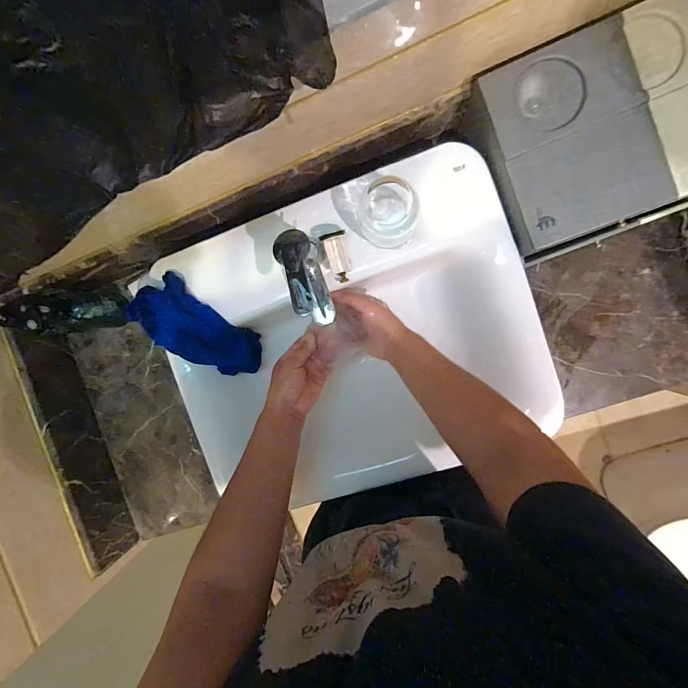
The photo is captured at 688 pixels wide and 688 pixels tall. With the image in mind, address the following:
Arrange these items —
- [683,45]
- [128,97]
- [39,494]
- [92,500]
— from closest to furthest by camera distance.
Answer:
[128,97] < [683,45] < [39,494] < [92,500]

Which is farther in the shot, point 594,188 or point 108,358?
point 108,358

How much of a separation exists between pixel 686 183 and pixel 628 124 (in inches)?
3.87

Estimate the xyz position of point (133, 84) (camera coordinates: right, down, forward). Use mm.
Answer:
(-137, -168, 224)

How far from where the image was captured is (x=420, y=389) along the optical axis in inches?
17.97

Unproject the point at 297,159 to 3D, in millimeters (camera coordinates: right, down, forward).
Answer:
(-66, -259, 486)

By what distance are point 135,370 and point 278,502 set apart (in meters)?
0.43

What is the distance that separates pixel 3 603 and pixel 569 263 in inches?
38.54

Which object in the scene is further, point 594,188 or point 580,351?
point 580,351

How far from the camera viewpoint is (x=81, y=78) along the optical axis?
0.21m

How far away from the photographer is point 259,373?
601mm

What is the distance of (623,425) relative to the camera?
115.5cm

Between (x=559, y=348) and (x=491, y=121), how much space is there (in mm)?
355

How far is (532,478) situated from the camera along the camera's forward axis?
0.32 metres

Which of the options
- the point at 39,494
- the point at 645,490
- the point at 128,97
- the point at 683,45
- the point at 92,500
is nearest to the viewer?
the point at 128,97

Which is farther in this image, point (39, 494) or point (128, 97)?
point (39, 494)

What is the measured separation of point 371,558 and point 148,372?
551 mm

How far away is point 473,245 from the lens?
19.35 inches

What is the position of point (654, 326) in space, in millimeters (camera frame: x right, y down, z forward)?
(482, -27, 537)

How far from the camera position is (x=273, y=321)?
1.931ft

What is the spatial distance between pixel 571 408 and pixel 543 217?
0.32m

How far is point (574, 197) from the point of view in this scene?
0.42 meters

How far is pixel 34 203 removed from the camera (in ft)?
1.20
